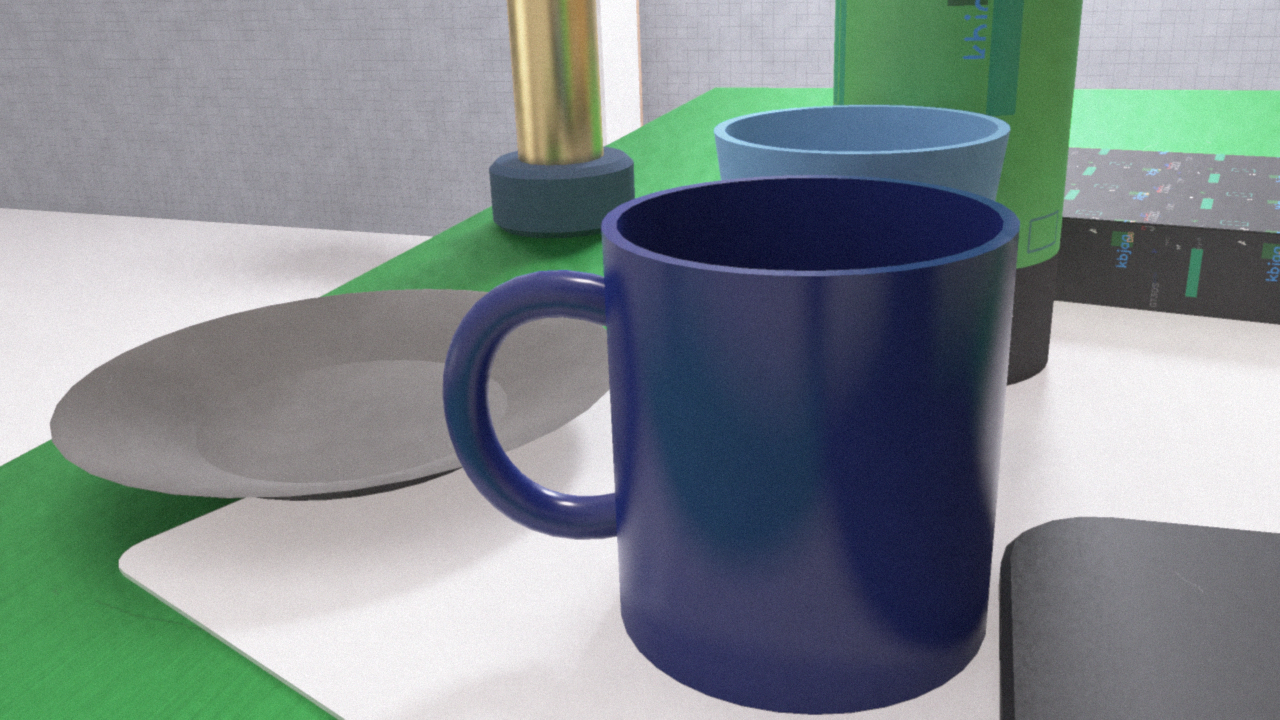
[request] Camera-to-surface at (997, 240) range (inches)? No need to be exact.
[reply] 8
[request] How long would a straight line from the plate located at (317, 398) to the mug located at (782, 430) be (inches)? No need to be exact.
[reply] 9
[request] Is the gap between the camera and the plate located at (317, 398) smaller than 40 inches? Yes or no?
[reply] yes
